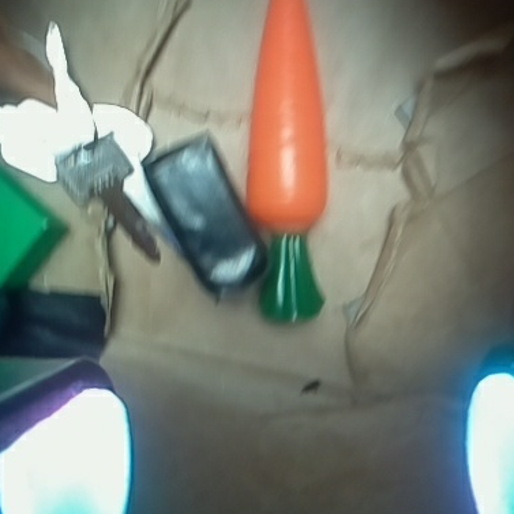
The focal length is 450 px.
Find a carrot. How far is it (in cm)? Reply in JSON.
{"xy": [288, 175], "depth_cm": 15.3}
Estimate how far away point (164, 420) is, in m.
0.168
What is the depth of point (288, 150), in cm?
15.3
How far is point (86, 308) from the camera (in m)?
0.170
